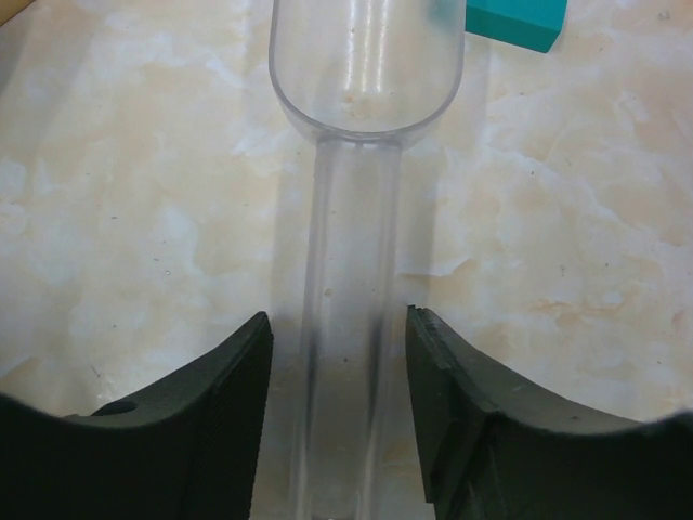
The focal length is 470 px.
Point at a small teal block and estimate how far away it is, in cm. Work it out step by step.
Position in the image: (523, 22)
Edge pixels: (466, 26), (562, 26)
Size in pixels = 562 − 466 = 96 px
Actual size ≈ 3.7 cm
Depth = focal length × actual size ÷ size in pixels = 470 × 3.7 ÷ 96 = 18.1 cm
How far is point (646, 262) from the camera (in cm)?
16.7
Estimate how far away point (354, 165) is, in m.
0.168
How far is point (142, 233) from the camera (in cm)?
16.3
